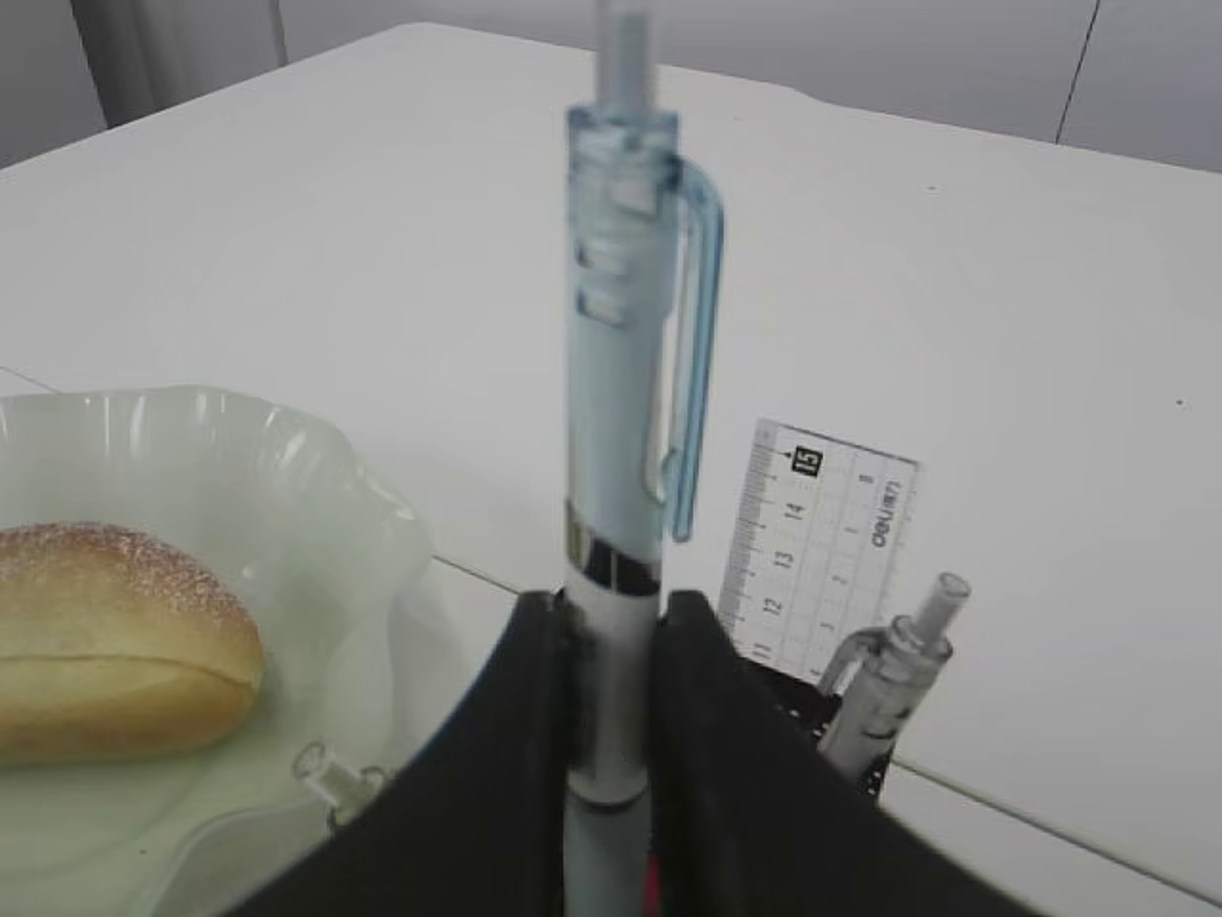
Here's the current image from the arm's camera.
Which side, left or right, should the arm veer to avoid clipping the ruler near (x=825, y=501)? left
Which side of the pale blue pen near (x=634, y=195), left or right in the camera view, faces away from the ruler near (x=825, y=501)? left
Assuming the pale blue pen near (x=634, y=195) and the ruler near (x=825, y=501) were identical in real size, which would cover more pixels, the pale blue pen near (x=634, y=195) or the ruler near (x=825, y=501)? the pale blue pen
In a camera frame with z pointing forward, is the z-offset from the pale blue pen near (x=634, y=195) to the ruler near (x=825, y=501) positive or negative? positive
